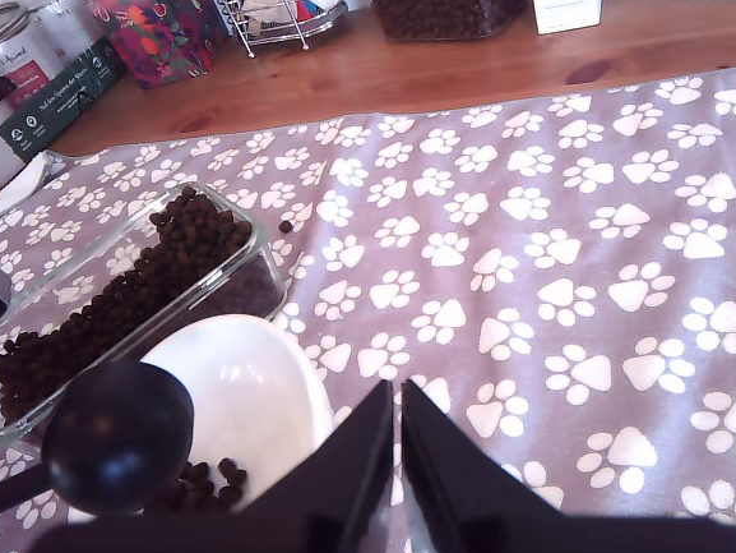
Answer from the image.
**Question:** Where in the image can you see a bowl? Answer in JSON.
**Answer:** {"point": [258, 395]}

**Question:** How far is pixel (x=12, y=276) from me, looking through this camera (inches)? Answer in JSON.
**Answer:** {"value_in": 21.2}

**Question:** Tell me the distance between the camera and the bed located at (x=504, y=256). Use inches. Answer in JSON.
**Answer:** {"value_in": null}

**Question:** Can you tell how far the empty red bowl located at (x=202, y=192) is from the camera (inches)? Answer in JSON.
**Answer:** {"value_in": null}

